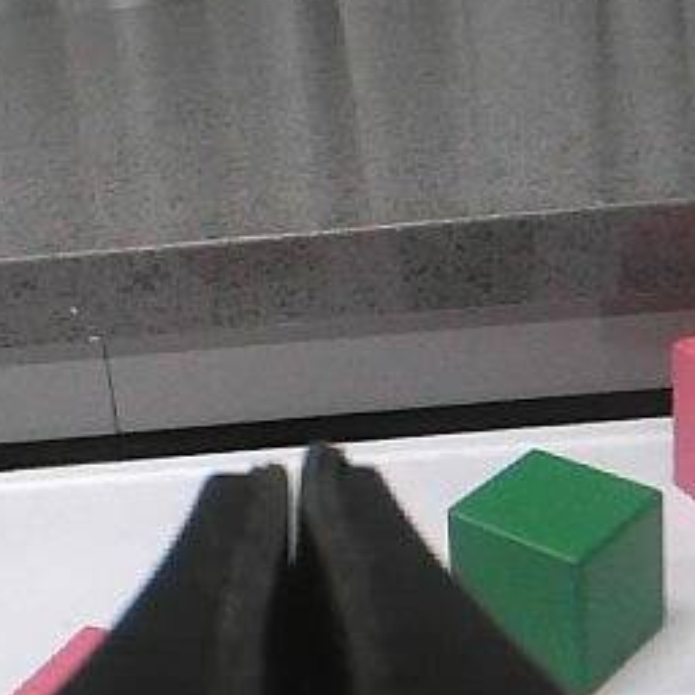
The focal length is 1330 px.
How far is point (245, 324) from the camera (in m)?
0.546
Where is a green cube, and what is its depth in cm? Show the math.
Location: (555, 538)
Edges: (499, 473), (651, 635)
Span in the image = sqrt((651 - 499)**2 + (635 - 473)**2) = 222 px
Physical span ~ 6.8 cm
Distance from the camera = focal length * physical span / span in the image = 1330 * 6.8 / 222 = 40.7 cm
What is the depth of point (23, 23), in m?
1.097
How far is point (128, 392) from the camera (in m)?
0.570
